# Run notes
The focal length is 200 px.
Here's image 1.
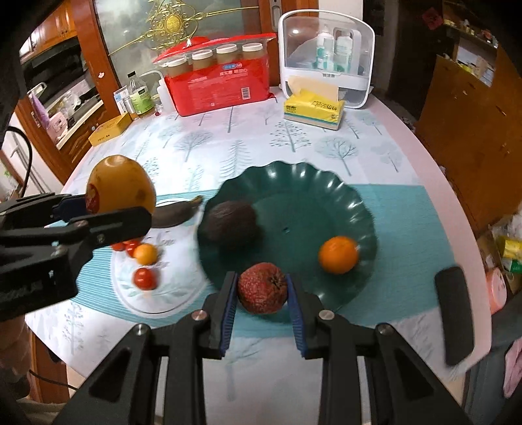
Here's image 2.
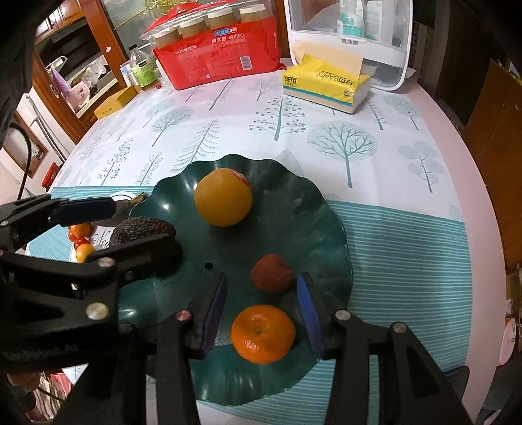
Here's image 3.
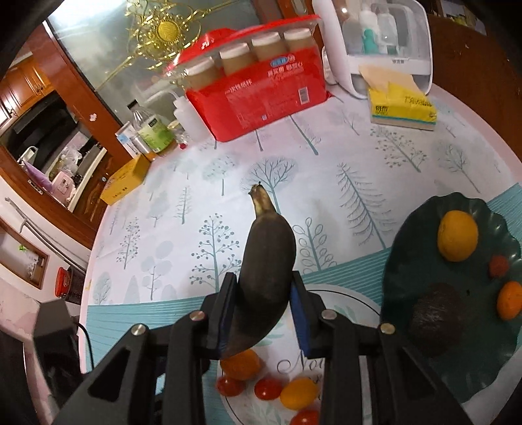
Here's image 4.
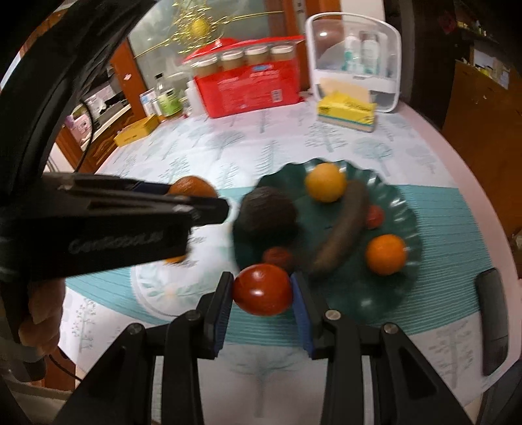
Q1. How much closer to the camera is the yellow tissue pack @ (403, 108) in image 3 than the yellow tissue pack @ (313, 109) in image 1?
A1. 14.8 centimetres

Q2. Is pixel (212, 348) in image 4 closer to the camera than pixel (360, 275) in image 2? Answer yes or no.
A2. yes

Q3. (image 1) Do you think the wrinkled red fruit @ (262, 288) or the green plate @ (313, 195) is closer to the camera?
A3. the wrinkled red fruit

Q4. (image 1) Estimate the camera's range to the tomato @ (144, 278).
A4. 23.0 centimetres

